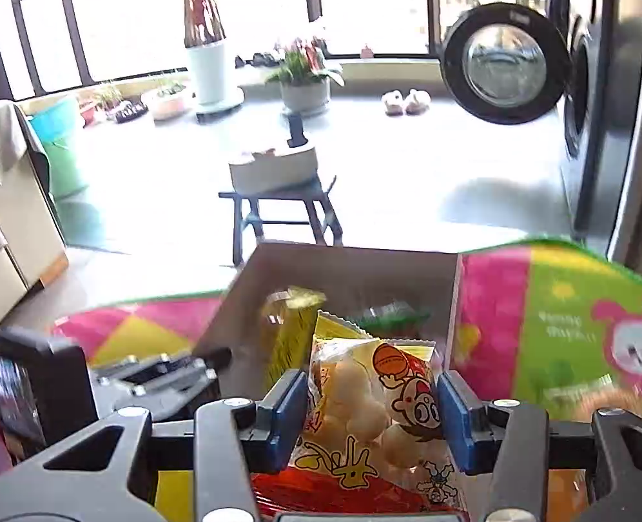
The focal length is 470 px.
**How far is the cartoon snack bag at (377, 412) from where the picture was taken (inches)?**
4.9 in

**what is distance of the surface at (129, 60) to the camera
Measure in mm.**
3170 mm

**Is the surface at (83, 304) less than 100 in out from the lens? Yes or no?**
yes

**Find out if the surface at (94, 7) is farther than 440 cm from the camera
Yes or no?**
no

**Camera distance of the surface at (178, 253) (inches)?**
63.2 in

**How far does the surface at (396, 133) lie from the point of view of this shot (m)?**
2.149 m

